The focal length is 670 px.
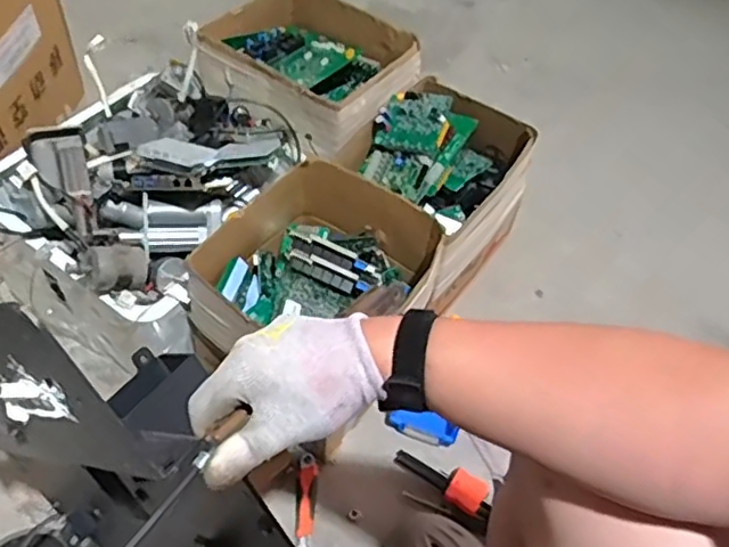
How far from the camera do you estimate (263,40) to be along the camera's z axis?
1.166 meters

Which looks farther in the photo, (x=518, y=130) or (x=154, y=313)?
(x=518, y=130)

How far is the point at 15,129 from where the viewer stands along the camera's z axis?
1.082 meters

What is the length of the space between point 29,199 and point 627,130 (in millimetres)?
1301

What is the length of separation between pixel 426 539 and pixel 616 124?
3.765 feet

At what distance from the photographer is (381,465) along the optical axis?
97.2 cm

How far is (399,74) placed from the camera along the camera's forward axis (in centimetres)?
110.7

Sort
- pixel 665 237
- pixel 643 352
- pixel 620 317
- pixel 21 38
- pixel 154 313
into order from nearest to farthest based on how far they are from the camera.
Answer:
pixel 643 352, pixel 154 313, pixel 21 38, pixel 620 317, pixel 665 237

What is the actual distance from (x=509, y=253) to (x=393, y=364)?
0.859 meters

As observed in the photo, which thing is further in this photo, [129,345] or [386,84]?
[386,84]

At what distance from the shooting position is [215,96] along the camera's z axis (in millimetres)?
1081

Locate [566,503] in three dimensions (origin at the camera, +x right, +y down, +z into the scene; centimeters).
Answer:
(13.1, 14.9, 43.5)

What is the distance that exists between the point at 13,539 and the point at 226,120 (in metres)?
0.665

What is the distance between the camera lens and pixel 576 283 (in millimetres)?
1212

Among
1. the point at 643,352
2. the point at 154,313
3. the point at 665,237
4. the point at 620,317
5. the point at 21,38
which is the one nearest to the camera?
the point at 643,352

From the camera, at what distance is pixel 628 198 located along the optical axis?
160.4cm

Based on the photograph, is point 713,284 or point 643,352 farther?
point 713,284

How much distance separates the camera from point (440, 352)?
0.419 metres

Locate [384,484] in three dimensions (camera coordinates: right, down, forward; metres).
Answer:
(0.029, 0.304, 0.962)

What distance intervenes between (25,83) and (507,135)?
0.796 m

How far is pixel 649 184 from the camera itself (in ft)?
5.114

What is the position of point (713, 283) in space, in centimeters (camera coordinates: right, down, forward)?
(81.7, 2.3, 156.7)

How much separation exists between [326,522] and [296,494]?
0.186 feet
